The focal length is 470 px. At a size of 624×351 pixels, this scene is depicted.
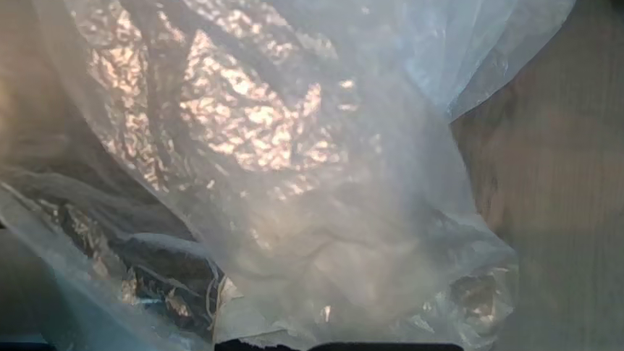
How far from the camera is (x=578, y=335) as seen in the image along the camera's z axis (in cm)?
66.5

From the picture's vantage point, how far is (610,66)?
611 millimetres

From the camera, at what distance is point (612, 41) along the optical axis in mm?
607

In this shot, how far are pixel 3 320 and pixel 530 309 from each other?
0.619 meters

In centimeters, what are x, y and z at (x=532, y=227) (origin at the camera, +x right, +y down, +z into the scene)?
(28.9, 6.8, 64.5)

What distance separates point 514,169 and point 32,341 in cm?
57.0

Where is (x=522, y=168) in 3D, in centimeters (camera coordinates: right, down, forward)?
(27.0, -1.0, 62.6)

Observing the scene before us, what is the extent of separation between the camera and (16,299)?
1.215ft

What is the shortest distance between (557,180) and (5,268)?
632mm

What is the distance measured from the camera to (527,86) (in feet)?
1.983

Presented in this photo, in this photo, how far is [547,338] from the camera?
66.4 cm

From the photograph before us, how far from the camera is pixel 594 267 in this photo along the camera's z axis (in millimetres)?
657

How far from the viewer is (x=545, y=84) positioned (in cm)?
60.6

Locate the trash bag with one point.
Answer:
(245, 126)

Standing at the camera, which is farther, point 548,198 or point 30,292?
point 548,198

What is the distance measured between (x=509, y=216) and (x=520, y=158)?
0.077 m
